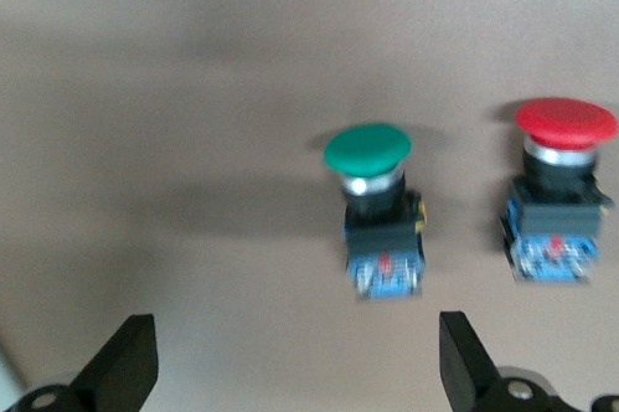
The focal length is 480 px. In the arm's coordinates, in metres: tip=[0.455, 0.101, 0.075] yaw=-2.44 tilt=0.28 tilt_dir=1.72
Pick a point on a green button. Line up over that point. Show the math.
Green button: at (372, 153)
Spot straight below the gripper: (329, 209)
Offset right in the picture ≈ 0.022 m
Offset up in the picture ≈ 0.042 m
Picture right, in the arm's axes = (cos(yaw), sin(yaw)) = (cos(-2.44), sin(-2.44)) = (-0.764, -0.645)
Picture up, in the arm's axes = (-sin(yaw), cos(yaw)) = (0.645, -0.764)
Move = offset right × picture right + offset up × picture up = 0.022 × (-0.764, -0.645) + 0.042 × (0.645, -0.764) = (0.010, -0.046) m
New position = tip + move = (0.455, 0.101) + (0.010, -0.046) = (0.465, 0.055) m
Distance to move = √(0.010² + (-0.046)²) = 0.047 m
Already lined up (within 0.02 m)? 0.047 ≥ 0.02, so no
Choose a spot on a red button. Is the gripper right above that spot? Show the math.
Red button: at (565, 123)
Spot straight below the gripper: (329, 209)
Offset right in the picture ≈ 0.095 m
Offset up in the picture ≈ 0.056 m
Picture right, in the arm's axes = (cos(yaw), sin(yaw)) = (cos(-2.44), sin(-2.44)) = (-0.764, -0.645)
Picture up, in the arm's axes = (-sin(yaw), cos(yaw)) = (0.645, -0.764)
Move = offset right × picture right + offset up × picture up = 0.095 × (-0.764, -0.645) + 0.056 × (0.645, -0.764) = (-0.036, -0.104) m
New position = tip + move = (0.455, 0.101) + (-0.036, -0.104) = (0.419, -0.003) m
Distance to move = √((-0.036)² + (-0.104)²) = 0.110 m
Lined up (within 0.02 m)? 0.110 ≥ 0.02, so no
